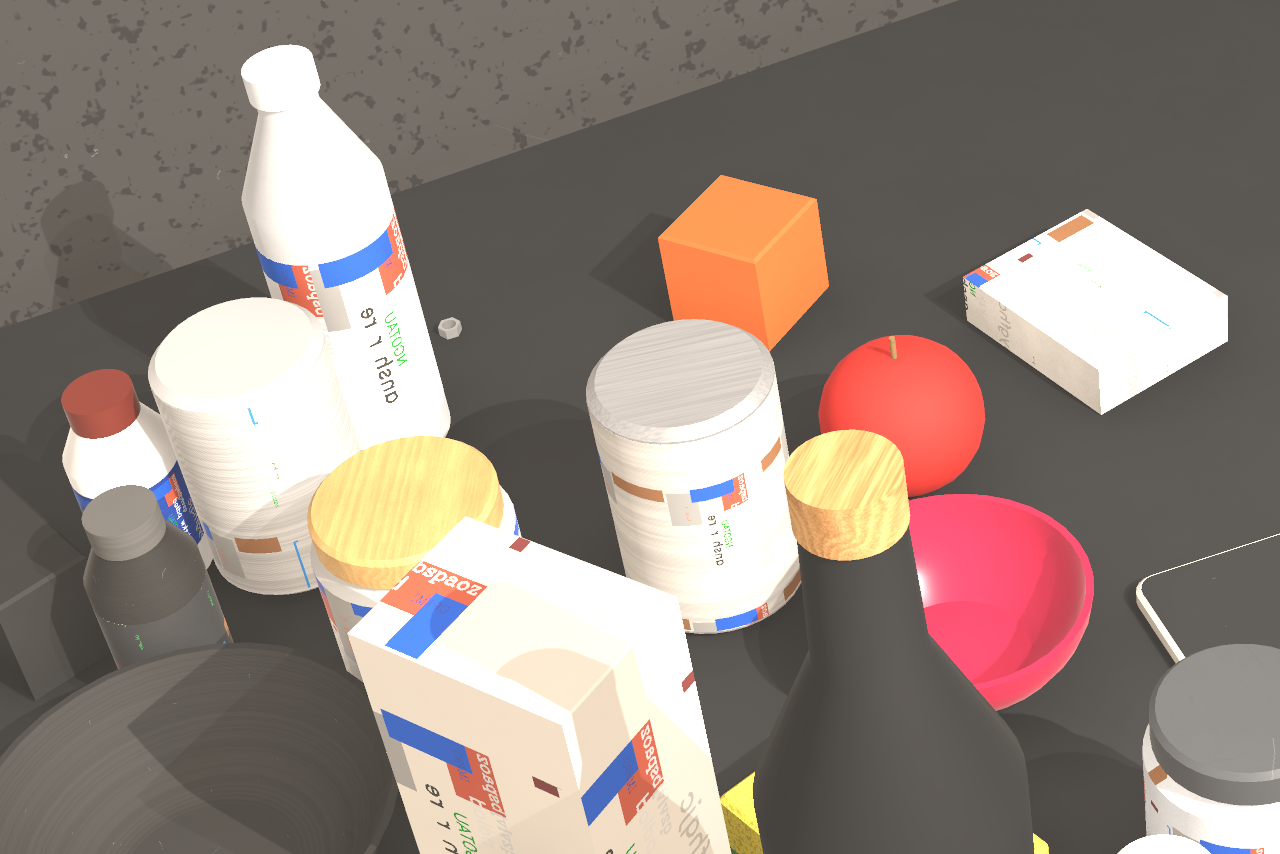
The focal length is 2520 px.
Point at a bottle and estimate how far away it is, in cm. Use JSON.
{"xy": [338, 249], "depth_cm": 105.3}
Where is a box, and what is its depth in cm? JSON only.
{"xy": [1096, 310], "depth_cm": 109.4}
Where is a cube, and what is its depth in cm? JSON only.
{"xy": [745, 258], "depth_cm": 112.1}
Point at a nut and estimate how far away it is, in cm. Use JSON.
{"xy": [449, 328], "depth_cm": 120.5}
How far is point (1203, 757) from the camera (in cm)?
78.7
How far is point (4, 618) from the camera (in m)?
1.02
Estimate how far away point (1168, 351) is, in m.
1.08
